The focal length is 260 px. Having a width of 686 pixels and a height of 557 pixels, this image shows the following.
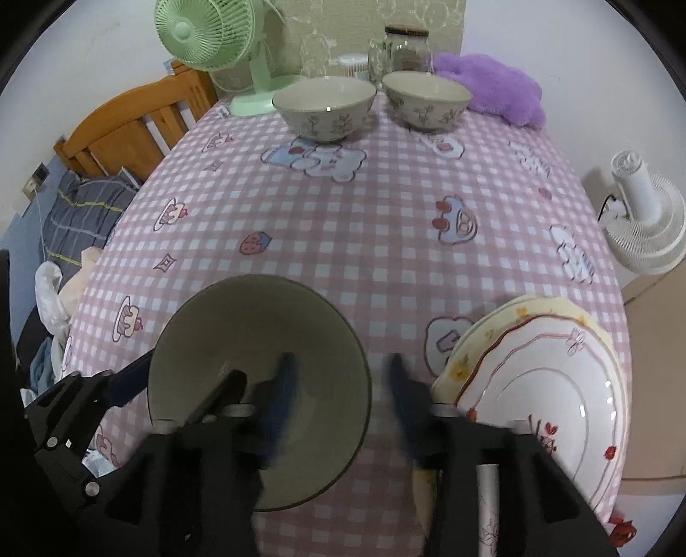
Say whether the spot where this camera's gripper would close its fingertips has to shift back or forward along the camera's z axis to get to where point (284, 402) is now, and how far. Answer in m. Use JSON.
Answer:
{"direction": "back", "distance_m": 0.040}

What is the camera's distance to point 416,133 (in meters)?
0.308

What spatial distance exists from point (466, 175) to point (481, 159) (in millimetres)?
54

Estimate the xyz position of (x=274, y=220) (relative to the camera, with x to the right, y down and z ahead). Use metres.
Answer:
(-0.066, -0.074, 0.253)

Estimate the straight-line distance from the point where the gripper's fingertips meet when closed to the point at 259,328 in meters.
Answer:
0.058

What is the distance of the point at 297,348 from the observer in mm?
146

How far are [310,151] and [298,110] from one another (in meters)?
0.072

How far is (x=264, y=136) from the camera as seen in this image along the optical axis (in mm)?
330

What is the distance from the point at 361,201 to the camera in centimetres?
25.6

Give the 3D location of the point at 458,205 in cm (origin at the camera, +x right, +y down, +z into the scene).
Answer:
(12.3, -9.4, 24.8)

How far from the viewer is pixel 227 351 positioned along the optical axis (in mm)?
156

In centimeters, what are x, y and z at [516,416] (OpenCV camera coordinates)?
(12.0, 8.4, 13.8)

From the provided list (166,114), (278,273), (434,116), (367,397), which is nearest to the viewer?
(367,397)

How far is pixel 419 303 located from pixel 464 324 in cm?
4.1

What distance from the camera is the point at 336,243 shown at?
0.236m

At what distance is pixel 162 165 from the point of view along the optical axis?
33.4cm

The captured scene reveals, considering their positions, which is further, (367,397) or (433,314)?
(433,314)

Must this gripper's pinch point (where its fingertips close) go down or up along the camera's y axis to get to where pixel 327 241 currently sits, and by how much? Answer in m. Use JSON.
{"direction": "up", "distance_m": 0.085}

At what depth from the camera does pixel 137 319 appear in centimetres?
21.8

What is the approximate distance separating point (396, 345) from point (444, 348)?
3.8 centimetres

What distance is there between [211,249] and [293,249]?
8.9 centimetres

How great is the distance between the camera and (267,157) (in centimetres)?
30.3

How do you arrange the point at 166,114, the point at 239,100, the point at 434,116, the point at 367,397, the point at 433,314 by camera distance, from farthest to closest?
the point at 166,114
the point at 239,100
the point at 434,116
the point at 433,314
the point at 367,397

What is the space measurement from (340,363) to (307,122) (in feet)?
0.838

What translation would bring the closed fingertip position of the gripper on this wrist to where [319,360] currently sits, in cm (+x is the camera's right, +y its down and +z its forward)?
(-1.2, -0.2, 0.6)

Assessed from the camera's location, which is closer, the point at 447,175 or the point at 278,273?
the point at 278,273

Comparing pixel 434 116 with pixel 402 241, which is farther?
pixel 434 116
